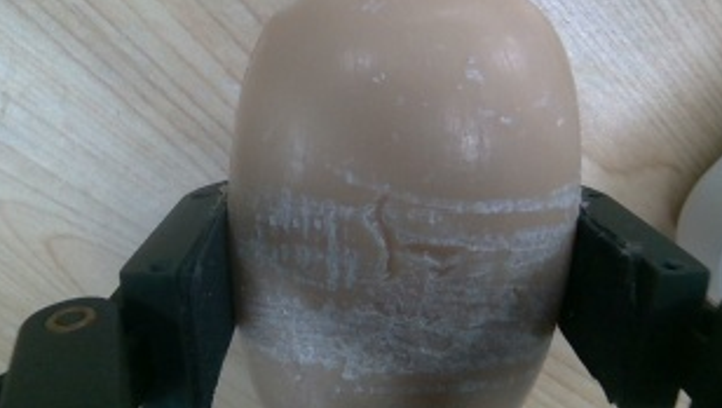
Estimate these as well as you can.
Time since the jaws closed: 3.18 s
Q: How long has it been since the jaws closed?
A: 3.18 s
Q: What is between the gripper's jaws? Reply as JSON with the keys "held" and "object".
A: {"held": true, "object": "tan rounded object with whitish scuffs"}
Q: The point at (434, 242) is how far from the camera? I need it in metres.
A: 0.068 meters
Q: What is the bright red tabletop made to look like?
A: The surface isn't bright red; it is pale and looks like light wood grain.
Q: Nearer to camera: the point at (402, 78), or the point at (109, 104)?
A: the point at (402, 78)
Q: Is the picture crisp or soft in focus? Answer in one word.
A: Soft
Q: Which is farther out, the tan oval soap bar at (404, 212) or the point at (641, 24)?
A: the point at (641, 24)
